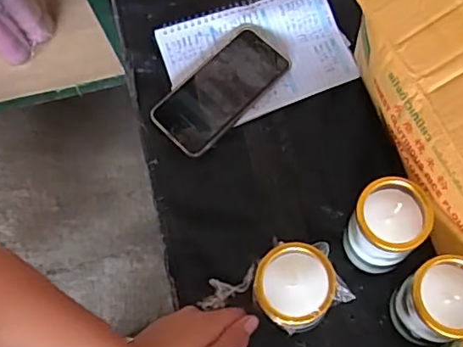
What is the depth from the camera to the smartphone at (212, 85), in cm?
61.5
